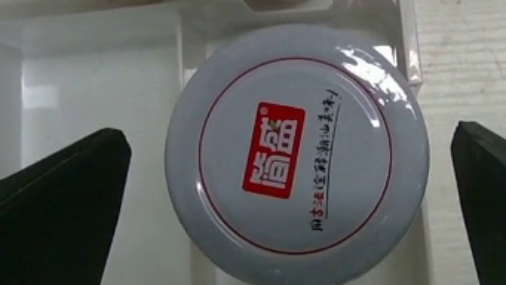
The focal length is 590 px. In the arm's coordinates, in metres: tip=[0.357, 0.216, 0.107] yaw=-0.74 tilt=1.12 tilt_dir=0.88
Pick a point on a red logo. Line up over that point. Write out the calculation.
Red logo: at (273, 150)
Spot straight below the gripper: (288, 138)
Gap right in the picture ~ -0.002 m
Gap up in the picture ~ -0.004 m
Picture right, in the arm's axes = (cos(yaw), sin(yaw)) = (cos(-0.74), sin(-0.74)) = (0.738, -0.674)
Picture up, in the arm's axes = (-sin(yaw), cos(yaw)) = (0.674, 0.738)
Move = gap right * picture right + gap up * picture up = -0.002 * (0.738, -0.674) + (-0.004) * (0.674, 0.738) = (-0.004, -0.002) m
Goal = tip + move = (0.357, 0.216) + (-0.004, -0.002) = (0.353, 0.214) m
Distance to move = sqrt((-0.004)**2 + (-0.002)**2) = 0.004 m
Lined up before the move (within 0.02 m)? 0.004 < 0.02, so yes
